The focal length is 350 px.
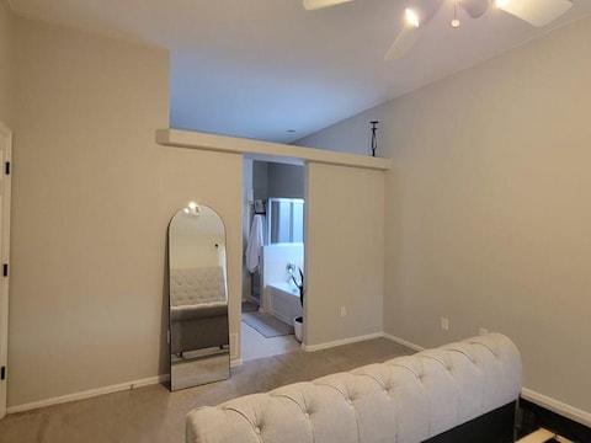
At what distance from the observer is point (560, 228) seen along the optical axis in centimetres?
277

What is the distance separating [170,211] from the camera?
302 cm

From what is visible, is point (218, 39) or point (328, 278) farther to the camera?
point (328, 278)

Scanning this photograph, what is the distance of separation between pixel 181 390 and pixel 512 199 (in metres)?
3.24

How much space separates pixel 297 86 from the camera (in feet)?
12.5

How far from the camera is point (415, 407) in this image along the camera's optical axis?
4.27 feet

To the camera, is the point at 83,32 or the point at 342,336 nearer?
the point at 83,32

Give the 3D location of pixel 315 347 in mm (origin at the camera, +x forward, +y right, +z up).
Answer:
(3875, 217, -1403)

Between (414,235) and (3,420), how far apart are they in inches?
156

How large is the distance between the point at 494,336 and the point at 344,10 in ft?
7.34

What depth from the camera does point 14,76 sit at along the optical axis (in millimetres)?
2429

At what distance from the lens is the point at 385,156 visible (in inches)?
170

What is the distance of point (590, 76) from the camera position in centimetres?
262

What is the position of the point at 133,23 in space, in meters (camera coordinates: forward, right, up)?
(2.60, -1.25, 1.52)

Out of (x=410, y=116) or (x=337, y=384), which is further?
(x=410, y=116)

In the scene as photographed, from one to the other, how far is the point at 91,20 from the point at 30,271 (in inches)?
77.0

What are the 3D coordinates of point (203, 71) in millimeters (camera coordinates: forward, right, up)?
(3413, -921, 1493)

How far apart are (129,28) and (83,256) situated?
1847 mm

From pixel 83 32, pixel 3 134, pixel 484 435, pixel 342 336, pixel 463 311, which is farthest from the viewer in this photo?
pixel 342 336

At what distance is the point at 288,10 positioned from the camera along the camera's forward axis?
2435 mm

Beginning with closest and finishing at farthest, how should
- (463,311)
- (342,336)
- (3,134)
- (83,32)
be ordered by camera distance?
(3,134) → (83,32) → (463,311) → (342,336)

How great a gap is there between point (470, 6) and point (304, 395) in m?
1.87

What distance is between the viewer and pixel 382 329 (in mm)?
4347
